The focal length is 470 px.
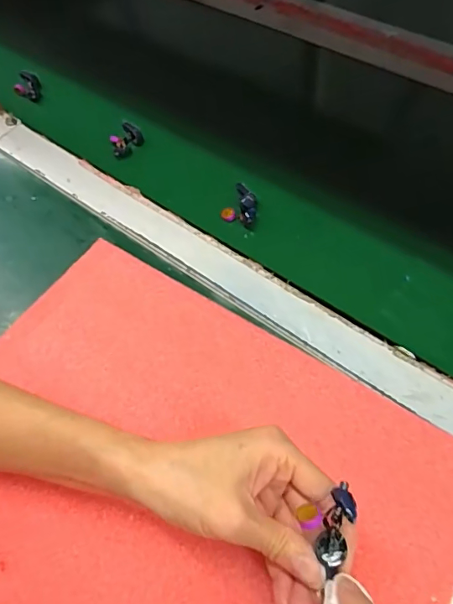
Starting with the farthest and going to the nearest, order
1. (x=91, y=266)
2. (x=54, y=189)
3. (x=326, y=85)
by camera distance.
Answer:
(x=326, y=85)
(x=54, y=189)
(x=91, y=266)

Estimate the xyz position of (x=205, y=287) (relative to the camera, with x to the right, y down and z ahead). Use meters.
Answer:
(-0.017, -0.012, 0.384)

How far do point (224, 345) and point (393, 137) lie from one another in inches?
42.36

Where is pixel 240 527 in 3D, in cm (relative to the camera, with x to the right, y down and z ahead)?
(0.7, 10.6, 22.0)

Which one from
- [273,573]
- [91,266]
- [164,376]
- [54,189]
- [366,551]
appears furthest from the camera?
[54,189]

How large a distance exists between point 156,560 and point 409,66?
0.541m

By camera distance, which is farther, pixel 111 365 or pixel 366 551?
pixel 111 365

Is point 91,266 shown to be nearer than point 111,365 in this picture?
No

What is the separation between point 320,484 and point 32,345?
9.35 inches

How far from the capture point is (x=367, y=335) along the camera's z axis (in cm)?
35.2

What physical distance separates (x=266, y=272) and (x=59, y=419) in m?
0.200

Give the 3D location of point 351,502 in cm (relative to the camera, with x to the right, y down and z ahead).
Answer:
(5.9, 9.5, 22.3)

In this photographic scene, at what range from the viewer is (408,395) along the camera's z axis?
325 mm

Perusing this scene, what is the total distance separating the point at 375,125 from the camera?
1.222m

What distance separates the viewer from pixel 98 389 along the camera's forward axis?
0.334 m

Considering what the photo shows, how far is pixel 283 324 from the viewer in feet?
1.178

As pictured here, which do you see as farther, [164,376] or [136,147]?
[136,147]

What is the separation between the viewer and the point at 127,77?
3.871 ft

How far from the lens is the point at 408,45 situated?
0.540 metres

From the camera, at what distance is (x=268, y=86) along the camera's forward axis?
4.016 feet

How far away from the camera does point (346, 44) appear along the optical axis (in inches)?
21.45

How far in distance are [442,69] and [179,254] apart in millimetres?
377

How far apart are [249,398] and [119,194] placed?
0.239 meters
